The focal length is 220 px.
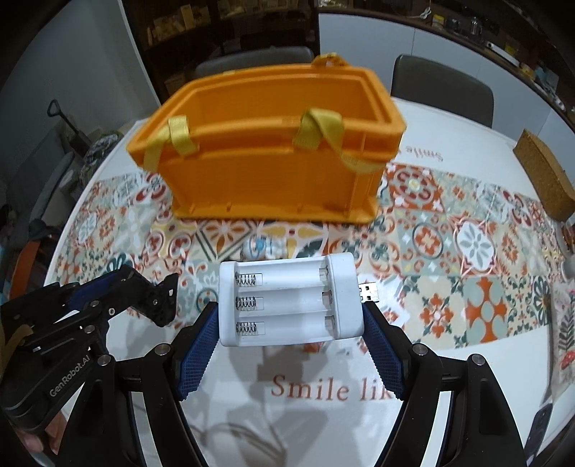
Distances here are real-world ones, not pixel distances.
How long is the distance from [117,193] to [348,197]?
471 mm

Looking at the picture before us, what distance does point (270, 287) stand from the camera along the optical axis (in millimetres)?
118

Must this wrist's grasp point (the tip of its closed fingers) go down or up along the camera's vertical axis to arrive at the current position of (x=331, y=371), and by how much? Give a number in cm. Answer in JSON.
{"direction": "down", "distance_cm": 9.2}

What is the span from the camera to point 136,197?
352 millimetres

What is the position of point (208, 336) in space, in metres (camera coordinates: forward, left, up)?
(0.092, 0.038, -0.041)

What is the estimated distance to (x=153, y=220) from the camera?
316 mm

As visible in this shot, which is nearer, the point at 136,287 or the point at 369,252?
the point at 136,287

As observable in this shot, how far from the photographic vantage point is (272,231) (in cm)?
28.5

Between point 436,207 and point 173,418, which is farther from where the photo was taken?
point 436,207

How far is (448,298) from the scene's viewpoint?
220 millimetres

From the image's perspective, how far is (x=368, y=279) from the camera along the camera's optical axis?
244mm

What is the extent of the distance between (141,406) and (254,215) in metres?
0.307

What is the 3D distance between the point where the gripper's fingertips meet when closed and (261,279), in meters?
0.028

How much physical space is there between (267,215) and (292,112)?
181mm

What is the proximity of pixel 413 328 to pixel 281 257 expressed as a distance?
0.573 ft

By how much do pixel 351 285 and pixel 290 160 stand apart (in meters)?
0.139

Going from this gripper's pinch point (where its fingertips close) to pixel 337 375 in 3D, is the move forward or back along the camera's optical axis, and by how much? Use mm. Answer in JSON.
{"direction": "forward", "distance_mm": 69}

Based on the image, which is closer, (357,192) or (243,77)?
(357,192)

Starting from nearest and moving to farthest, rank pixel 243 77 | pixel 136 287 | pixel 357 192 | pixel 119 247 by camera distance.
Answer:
pixel 136 287 → pixel 357 192 → pixel 243 77 → pixel 119 247

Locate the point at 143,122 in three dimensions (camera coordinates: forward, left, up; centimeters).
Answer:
(53.6, 49.7, 42.2)

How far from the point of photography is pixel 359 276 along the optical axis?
0.247m

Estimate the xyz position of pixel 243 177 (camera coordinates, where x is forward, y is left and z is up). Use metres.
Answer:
(0.233, 0.052, 0.077)

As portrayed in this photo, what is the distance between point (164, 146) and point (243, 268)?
0.159m

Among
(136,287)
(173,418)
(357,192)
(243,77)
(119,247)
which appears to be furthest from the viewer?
(119,247)

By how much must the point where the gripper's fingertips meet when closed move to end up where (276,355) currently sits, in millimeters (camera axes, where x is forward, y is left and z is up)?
(84, 16, -77)

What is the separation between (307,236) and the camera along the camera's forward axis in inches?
10.88

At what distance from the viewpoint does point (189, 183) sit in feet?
0.800
